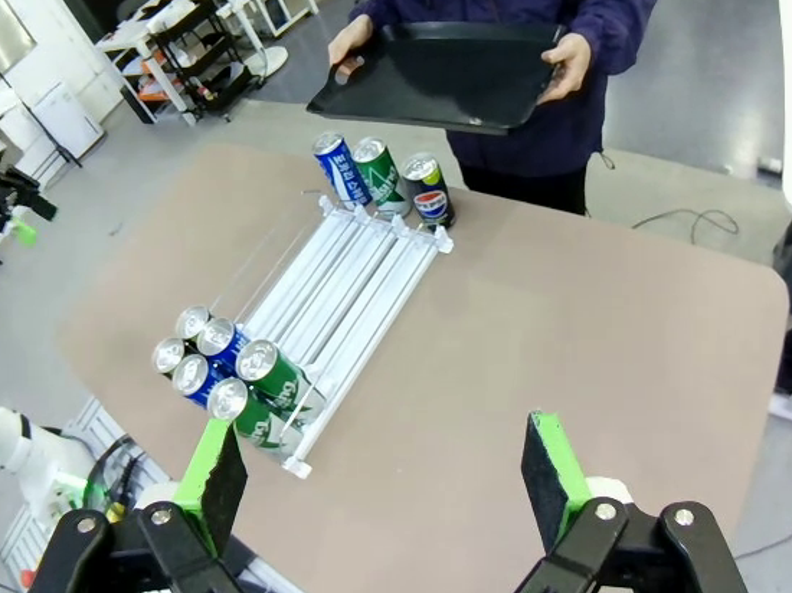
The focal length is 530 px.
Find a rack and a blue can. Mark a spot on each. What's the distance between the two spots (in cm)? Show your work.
Rack: pixel (337, 288), depth ≈ 75.7 cm
Blue can: pixel (330, 148), depth ≈ 76.0 cm
Gap in the image plane ≈ 20.6 cm
Depth gap = 76.0 − 75.7 = 0.3 cm
Distance = √(gap in the image plane² + depth gap²) = √(20.6² + 0.3²) = 20.6 cm
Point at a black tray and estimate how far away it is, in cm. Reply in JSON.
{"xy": [465, 77], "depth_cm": 66.4}
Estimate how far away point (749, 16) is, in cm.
215.3
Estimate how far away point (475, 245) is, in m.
0.726
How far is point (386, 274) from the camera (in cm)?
74.1
